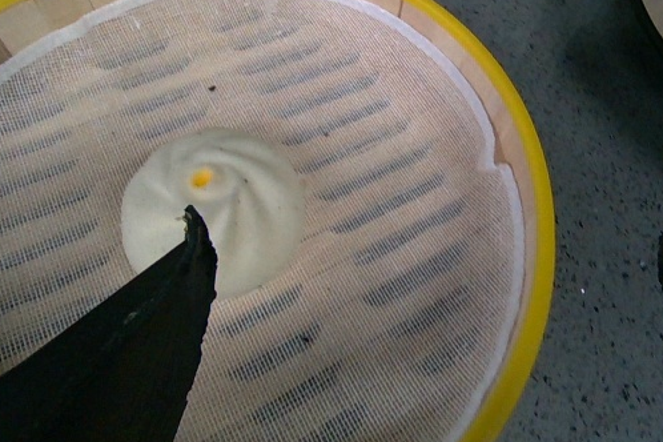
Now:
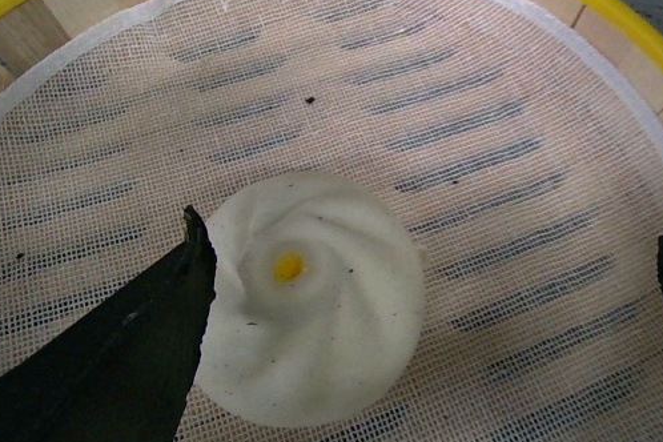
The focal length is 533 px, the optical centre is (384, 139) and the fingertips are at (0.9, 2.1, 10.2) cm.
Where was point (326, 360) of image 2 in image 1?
[233, 237]
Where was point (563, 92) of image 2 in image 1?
[401, 65]
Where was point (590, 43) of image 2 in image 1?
[412, 27]
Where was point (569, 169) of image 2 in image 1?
[408, 118]
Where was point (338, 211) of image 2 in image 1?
[235, 145]
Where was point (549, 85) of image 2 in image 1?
[390, 61]
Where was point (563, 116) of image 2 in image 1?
[402, 81]
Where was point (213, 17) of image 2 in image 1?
[129, 34]
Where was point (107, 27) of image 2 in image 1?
[42, 45]
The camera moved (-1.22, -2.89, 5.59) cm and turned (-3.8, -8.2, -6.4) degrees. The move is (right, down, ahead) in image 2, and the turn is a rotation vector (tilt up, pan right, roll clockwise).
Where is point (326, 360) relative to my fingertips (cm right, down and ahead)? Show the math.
Same point in image 1: (233, 237)
Lens distortion: small
Without the rotation = (233, 237) rotated by (3.8, 8.2, 6.4) degrees = (306, 186)
Shift in y = 186 - 360 = -174 px
Pixels from centre = 186 - 139 = 47 px
Depth = (focal length · move down - pixels from centre · move ahead) / shift = (533 · (-2.89) - 47 · 5.59) / (-174) = (-1540.37 - 262.73) / (-174) = -1803.1 / (-174) = 10.4 cm
Right of the camera = (x - centre x) · depth / focal length = (326 - 384) · 10.4 / 533 = -1.1 cm
Down from the camera = (y - centre y) · depth / focal length = (360 - 139) · 10.4 / 533 = 4.3 cm
Offset = (right, down, depth) - fingertips = (-1.1, 4.3, 10.4) - (0.9, 2.1, 10.2) = (-2.0, 2.2, 0.2) cm
If I closed now, would that point be between the fingertips? no
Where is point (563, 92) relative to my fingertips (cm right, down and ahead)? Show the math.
Same point in image 1: (401, 65)
Lens distortion: small
Without the rotation = (401, 65) rotated by (3.8, 8.2, 6.4) degrees = (489, 34)
Shift in x = 489 - 563 = -74 px
Pixels from centre = 489 - 384 = 105 px
Depth = (focal length · move right - pixels from centre · move ahead) / shift = (533 · (-1.22) - 105 · 5.59) / (-74) = (-650.26 - 586.95) / (-74) = -1237.21 / (-74) = 16.7 cm
Right of the camera = (x - centre x) · depth / focal length = (563 - 384) · 16.7 / 533 = 5.6 cm
Down from the camera = (y - centre y) · depth / focal length = (92 - 139) · 16.7 / 533 = -1.5 cm
Offset = (right, down, depth) - fingertips = (5.6, -1.5, 16.7) - (0.9, 2.1, 10.2) = (4.7, -3.6, 6.5) cm
If I closed now, would that point be between the fingertips? no
